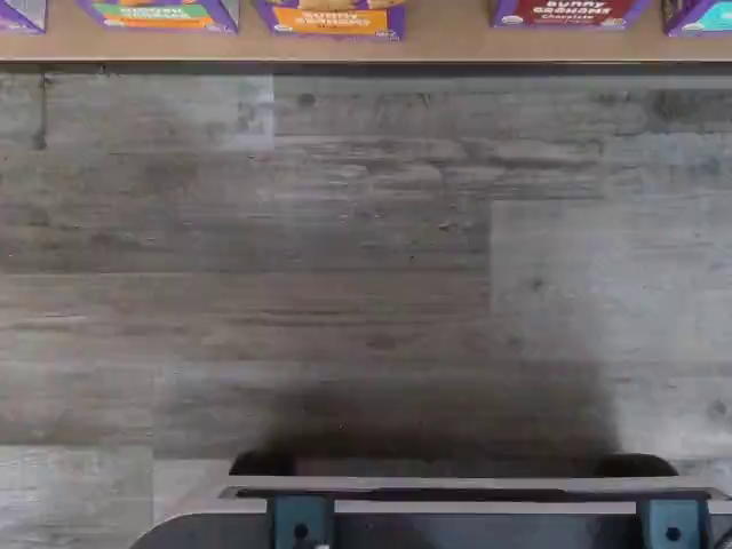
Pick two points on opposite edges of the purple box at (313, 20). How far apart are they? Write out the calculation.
True size ≈ 13.6 cm
Endpoints: (264, 20), (404, 20)
Size in pixels = 404 - 264 = 140 px
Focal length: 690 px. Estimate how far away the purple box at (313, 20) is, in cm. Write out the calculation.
Depth = focal length × true size / size in pixels = 690 × 13.6 / 140 = 67.0 cm
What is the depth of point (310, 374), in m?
0.794
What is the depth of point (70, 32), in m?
0.722
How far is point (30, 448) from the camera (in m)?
0.805
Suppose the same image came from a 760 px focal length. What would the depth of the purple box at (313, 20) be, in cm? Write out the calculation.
Depth = focal length × true size / size in pixels = 760 × 13.6 / 140 = 73.8 cm
